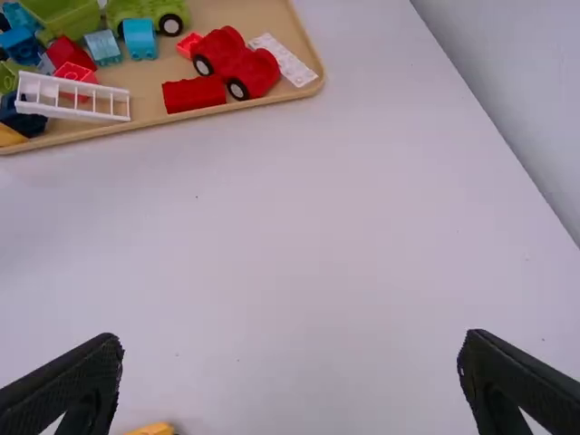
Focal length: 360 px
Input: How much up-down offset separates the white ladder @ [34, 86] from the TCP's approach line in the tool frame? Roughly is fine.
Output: up by 0.04 metres
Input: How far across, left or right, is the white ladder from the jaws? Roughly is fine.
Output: left by 0.25 metres
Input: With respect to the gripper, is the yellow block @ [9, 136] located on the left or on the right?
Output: left
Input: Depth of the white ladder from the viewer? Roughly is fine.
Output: 0.34 metres
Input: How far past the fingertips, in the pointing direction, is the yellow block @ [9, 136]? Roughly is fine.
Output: 0.27 metres
